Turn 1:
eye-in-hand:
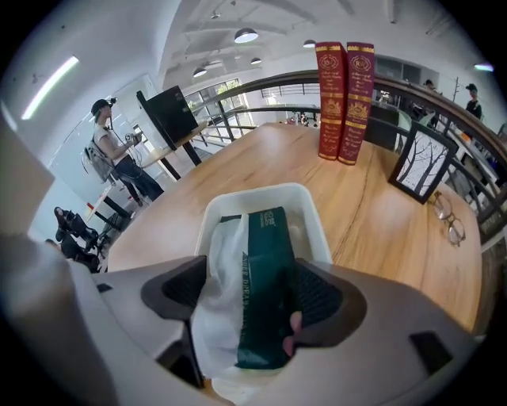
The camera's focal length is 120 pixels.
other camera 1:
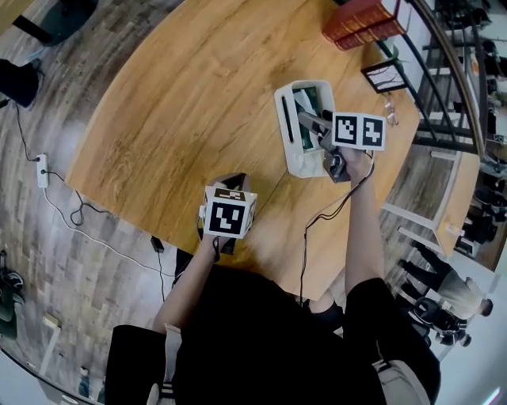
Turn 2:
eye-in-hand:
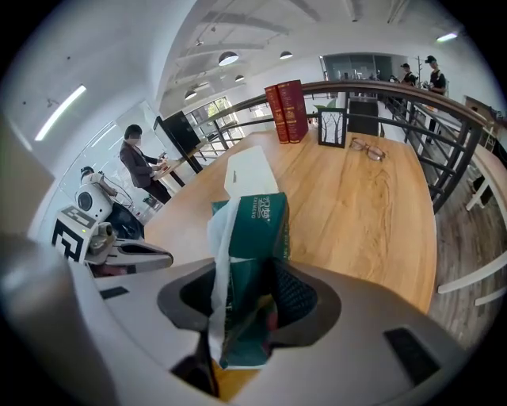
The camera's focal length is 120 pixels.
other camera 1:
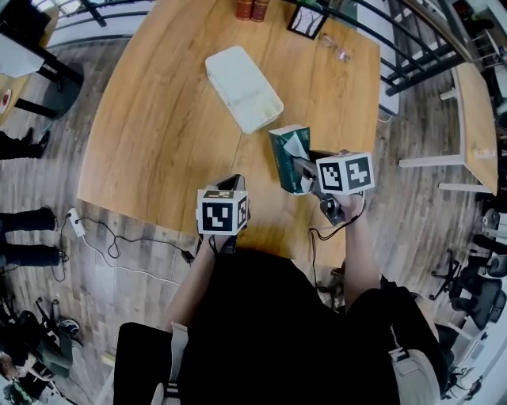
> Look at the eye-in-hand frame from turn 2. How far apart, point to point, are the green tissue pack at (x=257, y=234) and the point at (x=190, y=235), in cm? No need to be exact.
35 cm
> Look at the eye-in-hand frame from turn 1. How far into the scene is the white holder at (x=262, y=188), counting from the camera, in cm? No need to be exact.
14 cm
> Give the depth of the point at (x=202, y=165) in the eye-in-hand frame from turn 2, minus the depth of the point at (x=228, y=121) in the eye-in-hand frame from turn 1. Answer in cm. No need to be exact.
162 cm
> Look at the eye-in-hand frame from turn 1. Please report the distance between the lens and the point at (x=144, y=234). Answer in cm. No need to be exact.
30 cm
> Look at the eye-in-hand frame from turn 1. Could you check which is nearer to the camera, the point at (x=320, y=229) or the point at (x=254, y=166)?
The point at (x=320, y=229)
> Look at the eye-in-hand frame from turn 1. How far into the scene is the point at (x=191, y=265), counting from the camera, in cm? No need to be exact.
7 cm
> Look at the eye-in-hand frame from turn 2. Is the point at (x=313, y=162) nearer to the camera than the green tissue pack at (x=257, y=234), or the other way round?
The green tissue pack at (x=257, y=234)
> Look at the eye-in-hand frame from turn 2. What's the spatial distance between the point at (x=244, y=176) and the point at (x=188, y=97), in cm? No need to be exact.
598 cm
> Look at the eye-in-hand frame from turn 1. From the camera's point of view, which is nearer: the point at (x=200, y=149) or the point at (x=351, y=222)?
The point at (x=351, y=222)
